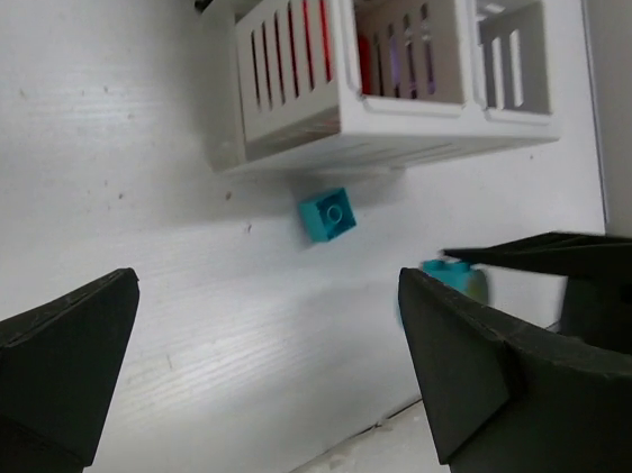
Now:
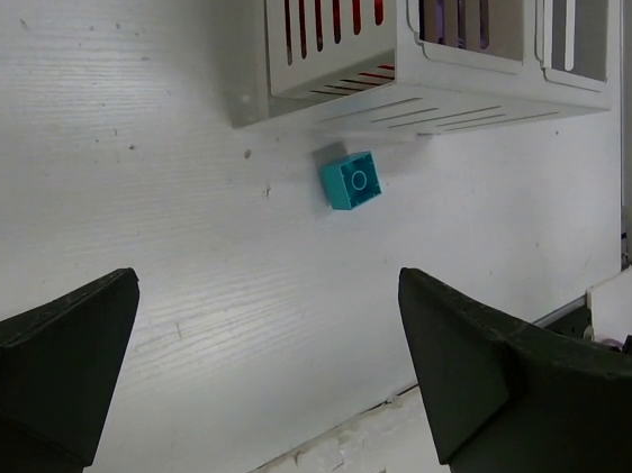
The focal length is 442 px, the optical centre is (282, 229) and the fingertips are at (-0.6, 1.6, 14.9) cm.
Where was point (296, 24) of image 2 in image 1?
[263, 80]
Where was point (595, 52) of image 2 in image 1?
[539, 89]
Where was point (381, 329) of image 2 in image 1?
[366, 354]
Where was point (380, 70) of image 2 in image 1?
[334, 120]
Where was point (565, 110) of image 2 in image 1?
[515, 143]
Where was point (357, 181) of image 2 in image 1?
[332, 215]
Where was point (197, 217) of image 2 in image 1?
[183, 256]
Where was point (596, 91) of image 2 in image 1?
[543, 124]
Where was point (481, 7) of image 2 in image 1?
[428, 56]
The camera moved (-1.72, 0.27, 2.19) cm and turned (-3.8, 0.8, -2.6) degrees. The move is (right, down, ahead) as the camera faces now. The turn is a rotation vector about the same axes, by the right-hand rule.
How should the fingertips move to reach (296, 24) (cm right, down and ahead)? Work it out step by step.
Same point in image 1: (263, 80)
Lens distortion: small
With the camera's turn undone = (263, 80) rotated by (3.8, -0.8, 2.6) degrees = (264, 46)
Disparity in x = 264 − 296 = -32 px
Pixels from centre = 264 − 282 = -18 px
Depth = (focal length × move right − pixels from centre × move ahead) / disparity = (442 × (-1.72) − (-18) × 2.19) / (-32) = (-760.24 − (-39.42)) / (-32) = -720.82 / (-32) = 22.5 cm
Right of the camera ≈ 0.7 cm
Down from the camera ≈ -10.6 cm
From the fingertips = (right, down, depth) − fingertips = (0.7, -10.6, 22.5) − (-0.6, 1.6, 14.9) = (1.3, -12.2, 7.6) cm
Would closing now pinch that exact spot? no
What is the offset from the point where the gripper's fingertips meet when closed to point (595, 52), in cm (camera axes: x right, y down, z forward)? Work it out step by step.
Same point in image 1: (539, 89)
Lens distortion: small
With the camera's turn undone = (539, 89) rotated by (3.8, -0.8, 2.6) degrees = (543, 69)
Disparity in x = 543 − 595 = -52 px
Pixels from centre = 543 − 282 = 261 px
Depth = (focal length × move right − pixels from centre × move ahead) / disparity = (442 × (-1.72) − 261 × 2.19) / (-52) = (-760.24 − 571.59) / (-52) = -1331.83 / (-52) = 25.6 cm
Right of the camera ≈ 18.4 cm
Down from the camera ≈ -10.5 cm
From the fingertips = (right, down, depth) − fingertips = (18.4, -10.5, 25.6) − (-0.6, 1.6, 14.9) = (19.0, -12.1, 10.7) cm
Would closing now pinch that exact spot? no
